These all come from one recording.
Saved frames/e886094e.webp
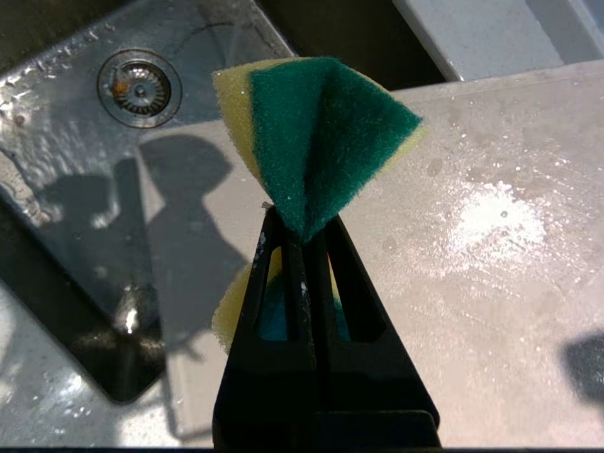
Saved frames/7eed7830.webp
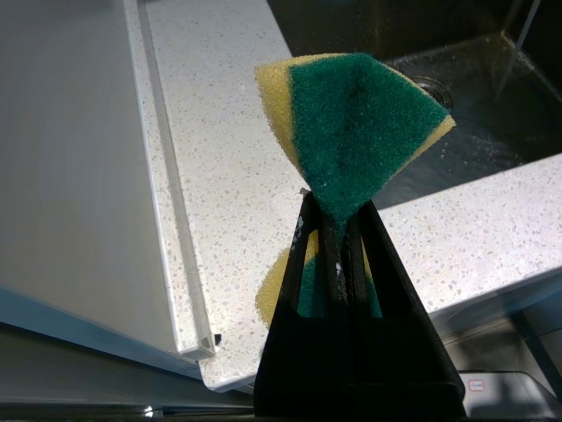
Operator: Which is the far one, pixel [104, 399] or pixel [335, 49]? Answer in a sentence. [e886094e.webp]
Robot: I think pixel [335, 49].
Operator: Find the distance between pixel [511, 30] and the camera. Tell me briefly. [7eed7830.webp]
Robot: Maybe 0.734 meters.
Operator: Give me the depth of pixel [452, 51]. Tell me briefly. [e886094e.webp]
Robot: Roughly 0.540 meters from the viewpoint.
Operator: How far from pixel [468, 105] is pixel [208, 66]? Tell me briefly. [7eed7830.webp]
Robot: Roughly 0.494 meters in a straight line.
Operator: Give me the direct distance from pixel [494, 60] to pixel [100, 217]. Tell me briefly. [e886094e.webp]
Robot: Around 0.575 meters.
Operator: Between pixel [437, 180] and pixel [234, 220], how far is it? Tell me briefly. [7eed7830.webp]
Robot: Approximately 0.379 meters.
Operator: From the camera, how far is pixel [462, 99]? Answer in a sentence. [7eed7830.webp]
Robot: It's roughly 0.701 meters from the lens.
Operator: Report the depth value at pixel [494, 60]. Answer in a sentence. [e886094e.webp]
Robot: It's about 0.565 meters away.
